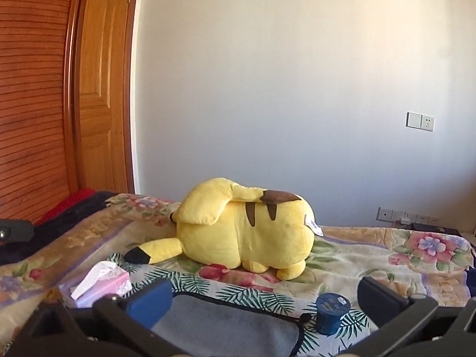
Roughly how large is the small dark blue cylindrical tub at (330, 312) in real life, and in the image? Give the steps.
True size ≈ 8.3 cm
Opposite edges: (317, 331), (339, 294)
Size in pixels = √((339 − 317)² + (331 − 294)²) = 43 px
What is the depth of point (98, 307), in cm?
7.6
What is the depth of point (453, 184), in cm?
140.9
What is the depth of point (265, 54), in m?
1.44
